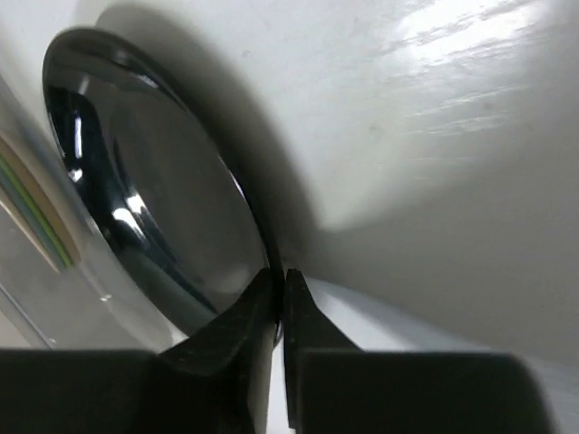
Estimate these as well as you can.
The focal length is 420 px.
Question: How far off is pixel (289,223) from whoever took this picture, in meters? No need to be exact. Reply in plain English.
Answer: Pixel (289,223) sits 0.14 m from the camera.

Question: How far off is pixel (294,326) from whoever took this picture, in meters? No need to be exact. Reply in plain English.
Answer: Pixel (294,326) sits 0.09 m from the camera.

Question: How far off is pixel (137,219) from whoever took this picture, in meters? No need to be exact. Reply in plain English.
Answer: Pixel (137,219) sits 0.22 m from the camera.

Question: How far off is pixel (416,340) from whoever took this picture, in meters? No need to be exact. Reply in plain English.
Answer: Pixel (416,340) sits 0.12 m from the camera.

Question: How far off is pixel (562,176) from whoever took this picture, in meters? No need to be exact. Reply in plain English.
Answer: Pixel (562,176) sits 0.07 m from the camera.

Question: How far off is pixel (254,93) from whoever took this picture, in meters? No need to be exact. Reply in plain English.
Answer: Pixel (254,93) sits 0.12 m from the camera.

